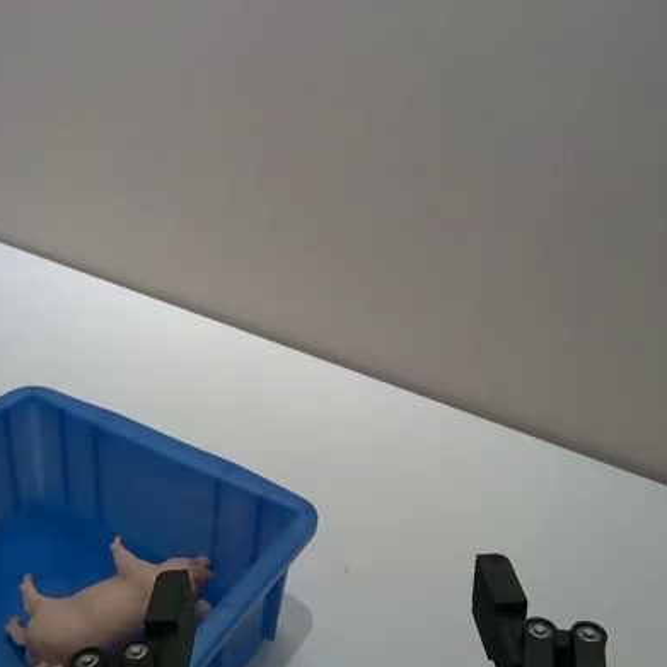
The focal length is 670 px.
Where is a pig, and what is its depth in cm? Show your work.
Location: (103, 614)
Opposite edges: (15, 641), (181, 557)
Span in the image = sqrt((181 - 15)^2 + (641 - 557)^2) = 186 px
True span ≈ 8.3 cm
Depth = focal length * true span / span in the image = 670 * 8.3 / 186 = 29.9 cm
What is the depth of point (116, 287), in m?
0.641
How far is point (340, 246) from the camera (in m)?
0.545
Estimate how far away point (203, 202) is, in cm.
58.2
